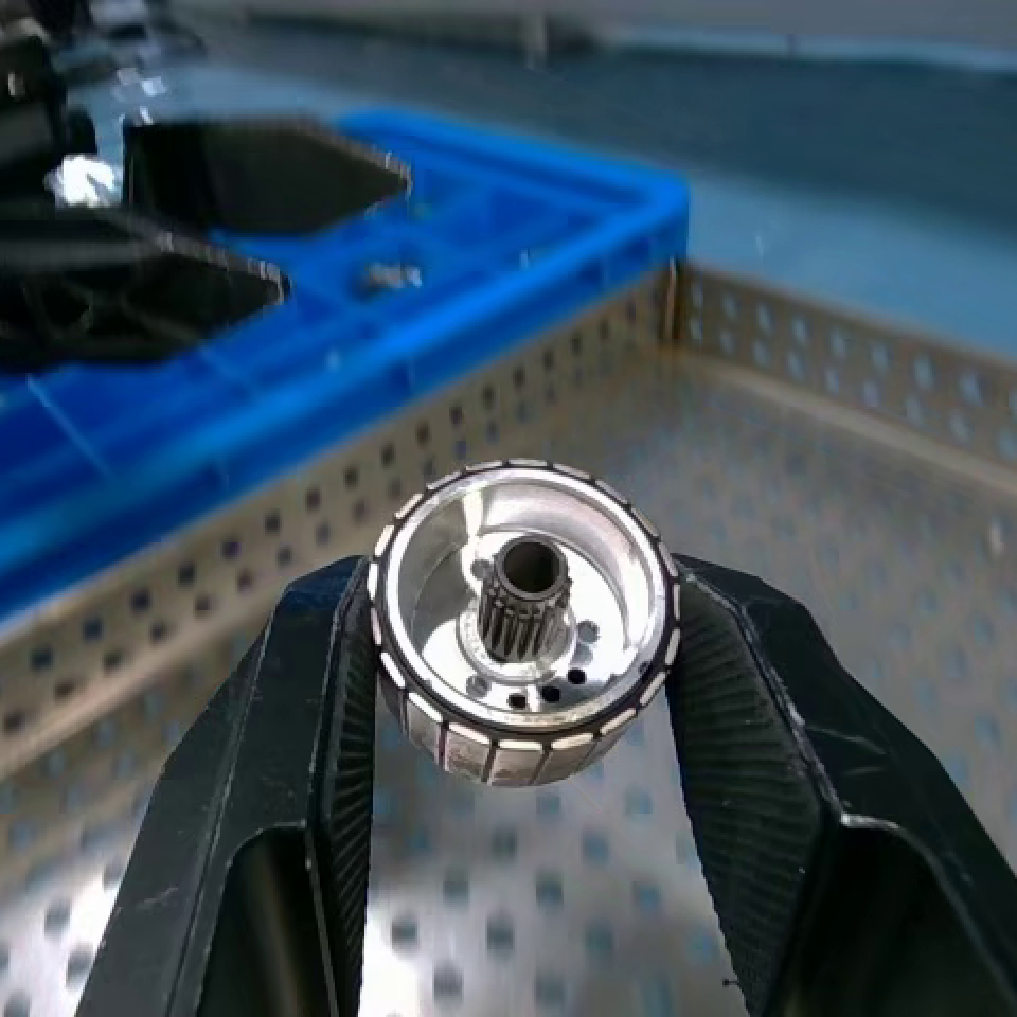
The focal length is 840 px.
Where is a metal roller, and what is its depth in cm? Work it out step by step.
Pixel: (524, 623)
Opposite edges: (510, 460), (544, 783)
Apparent span = √((544 − 510)² + (783 − 460)²) = 325 px
Actual span ≈ 3.4 cm
Distance from the camera = focal length × actual span / apparent span = 840 × 3.4 / 325 = 8.8 cm
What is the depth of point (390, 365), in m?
0.27
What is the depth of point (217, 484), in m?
0.24
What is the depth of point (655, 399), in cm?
30.3
